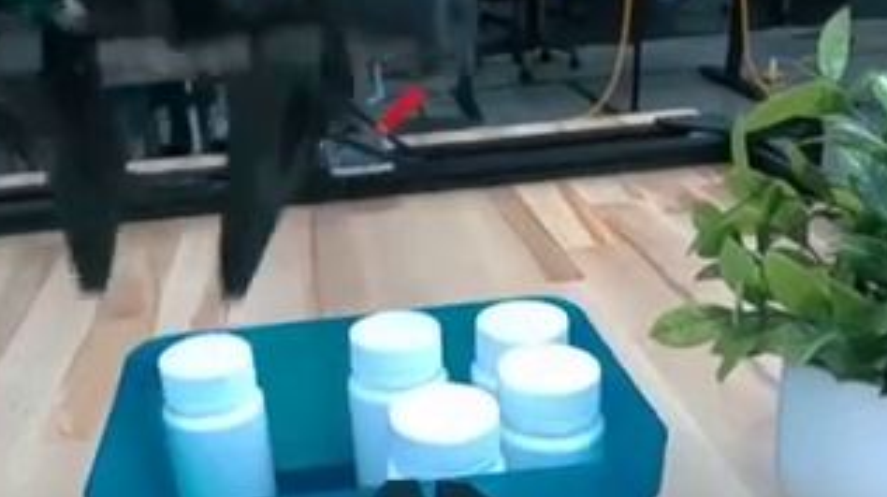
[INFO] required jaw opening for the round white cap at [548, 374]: 0.034 metres.
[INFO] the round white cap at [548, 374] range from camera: 0.319 metres.
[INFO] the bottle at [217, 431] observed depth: 0.349 metres.
